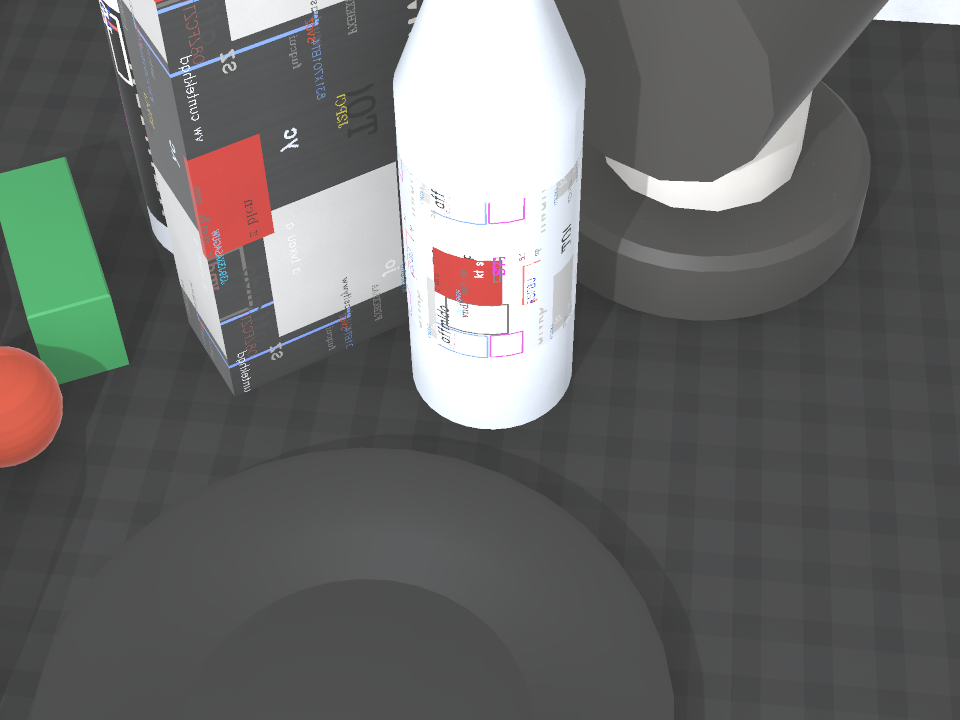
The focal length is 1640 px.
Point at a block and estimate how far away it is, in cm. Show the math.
Location: (59, 272)
Edge pixels: (28, 166), (88, 375)
Apparent span = √((88 - 28)² + (375 - 166)²) = 217 px
Real span ≈ 8.6 cm
Depth = focal length · real span / apparent span = 1640 · 8.6 / 217 = 65.0 cm
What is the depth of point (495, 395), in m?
0.58
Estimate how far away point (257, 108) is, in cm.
51.7
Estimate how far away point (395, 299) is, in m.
0.62
